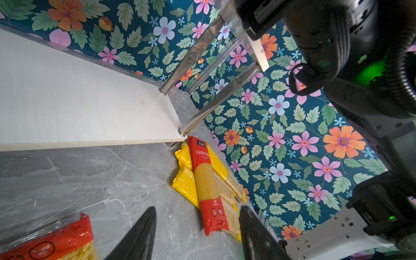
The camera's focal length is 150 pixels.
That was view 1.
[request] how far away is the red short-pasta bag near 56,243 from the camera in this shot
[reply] 17.4 cm
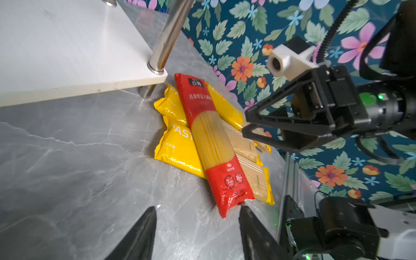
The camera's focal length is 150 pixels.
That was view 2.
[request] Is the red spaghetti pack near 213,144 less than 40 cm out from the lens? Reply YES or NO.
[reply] YES
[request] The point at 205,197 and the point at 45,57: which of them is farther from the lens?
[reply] The point at 205,197
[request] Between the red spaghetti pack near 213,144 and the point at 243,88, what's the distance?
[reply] 39.9 cm
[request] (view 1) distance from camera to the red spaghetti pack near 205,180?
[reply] 45.2 cm
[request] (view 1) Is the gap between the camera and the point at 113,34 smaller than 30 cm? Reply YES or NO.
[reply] NO
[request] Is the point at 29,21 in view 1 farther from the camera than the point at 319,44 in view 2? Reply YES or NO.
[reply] NO
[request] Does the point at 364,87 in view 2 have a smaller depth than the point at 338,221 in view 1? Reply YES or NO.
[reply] YES
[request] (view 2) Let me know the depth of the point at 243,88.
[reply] 60.2 cm
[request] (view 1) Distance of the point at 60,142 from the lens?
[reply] 21.0 cm
